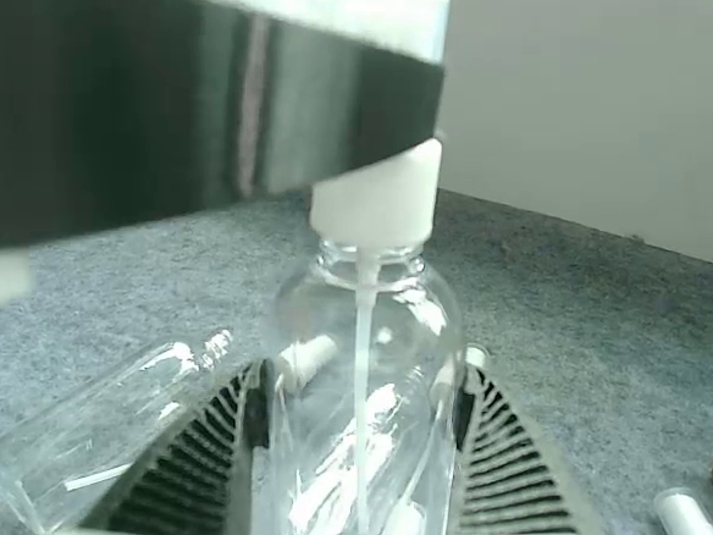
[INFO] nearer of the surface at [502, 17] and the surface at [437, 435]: surface at [437, 435]
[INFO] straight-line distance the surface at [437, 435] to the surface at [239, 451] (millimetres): 44
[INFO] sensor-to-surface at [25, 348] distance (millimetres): 296
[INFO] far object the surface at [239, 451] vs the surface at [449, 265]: surface at [449, 265]
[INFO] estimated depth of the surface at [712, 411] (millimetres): 287
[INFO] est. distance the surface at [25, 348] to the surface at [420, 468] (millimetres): 257
